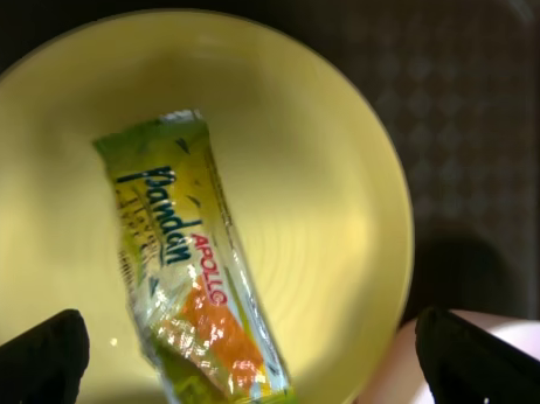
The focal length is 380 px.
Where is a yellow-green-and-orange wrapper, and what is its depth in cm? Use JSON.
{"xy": [179, 264], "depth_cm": 15.4}
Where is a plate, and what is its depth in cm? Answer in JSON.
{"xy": [327, 206], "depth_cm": 17.5}
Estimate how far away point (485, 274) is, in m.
0.207
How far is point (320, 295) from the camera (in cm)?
17.9
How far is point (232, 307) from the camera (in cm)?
16.0
